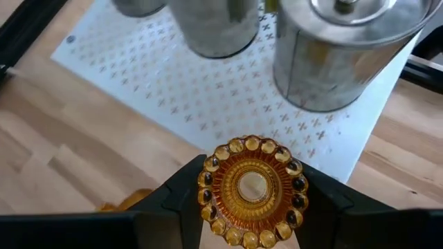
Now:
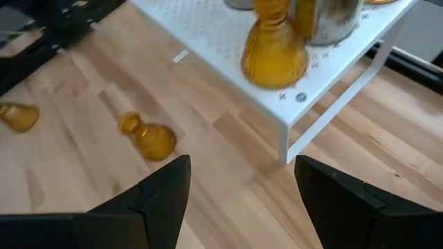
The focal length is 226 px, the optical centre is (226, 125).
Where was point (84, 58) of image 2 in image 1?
[12, 118]
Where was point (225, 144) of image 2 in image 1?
hidden
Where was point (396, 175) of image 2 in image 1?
[413, 192]
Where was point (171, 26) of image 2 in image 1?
[125, 96]
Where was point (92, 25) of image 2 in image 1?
[8, 70]
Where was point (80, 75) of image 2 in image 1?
[15, 143]
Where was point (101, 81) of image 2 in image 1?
[46, 145]
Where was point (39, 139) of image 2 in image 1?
out of view
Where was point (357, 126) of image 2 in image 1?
hidden
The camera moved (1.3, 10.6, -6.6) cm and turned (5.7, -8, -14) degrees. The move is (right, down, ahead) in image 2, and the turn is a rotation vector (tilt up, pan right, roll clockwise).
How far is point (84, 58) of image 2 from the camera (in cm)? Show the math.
Same point in image 1: (12, 118)
Lens distortion: small
Corrected for the turn = (12, 118) rotated by (-5.7, 8, 14) degrees = (71, 98)
Disparity in y = 98 − 58 = 40 px
Pixels from centre = 98 − 125 = -27 px
Depth = (focal length × move down − pixels from centre × move ahead) ÷ disparity = (226 × 10.6 − (-27) × (-6.6)) ÷ 40 = (2395.6 − 178.2) ÷ 40 = 2217.4 ÷ 40 = 55.4 cm
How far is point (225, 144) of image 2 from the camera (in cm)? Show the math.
Same point in image 1: hidden, so can't triangulate
Estimated depth ≈ 38.0 cm
